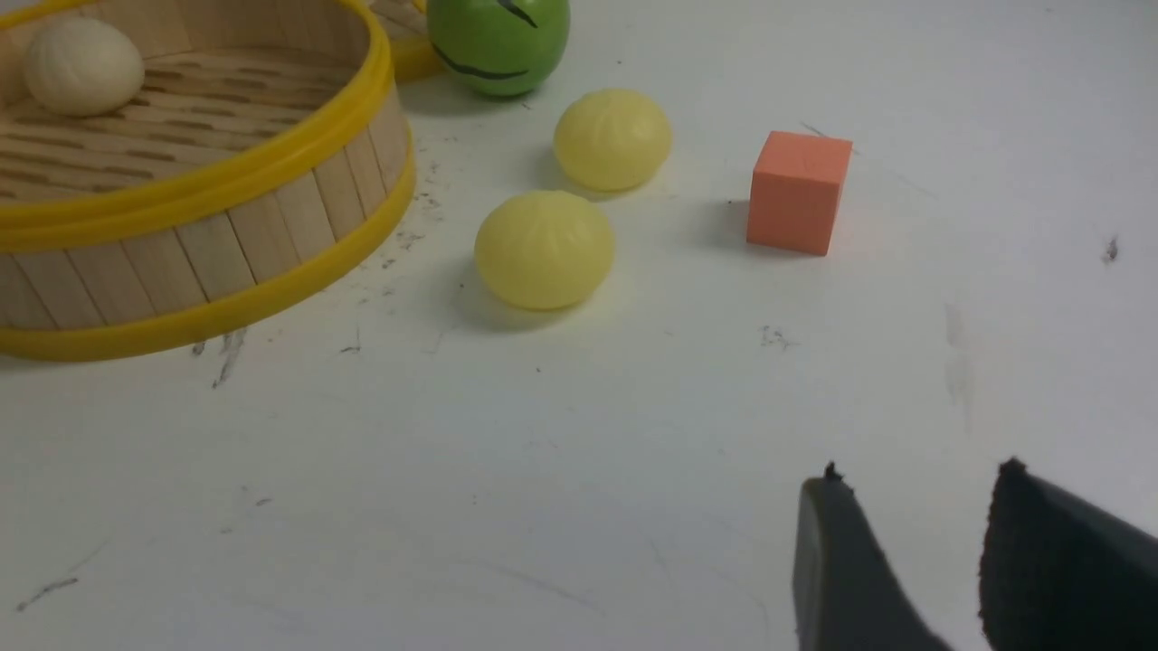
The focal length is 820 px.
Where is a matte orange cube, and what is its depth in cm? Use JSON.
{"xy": [802, 165], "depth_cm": 32.7}
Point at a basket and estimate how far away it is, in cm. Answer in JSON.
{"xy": [194, 204], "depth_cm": 28.7}
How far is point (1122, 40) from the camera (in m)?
0.479
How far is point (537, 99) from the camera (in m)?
0.453
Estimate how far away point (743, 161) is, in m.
0.399
